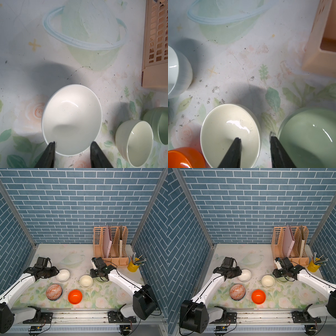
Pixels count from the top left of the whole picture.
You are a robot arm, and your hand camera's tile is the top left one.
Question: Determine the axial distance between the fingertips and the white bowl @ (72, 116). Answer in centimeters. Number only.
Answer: 11.1

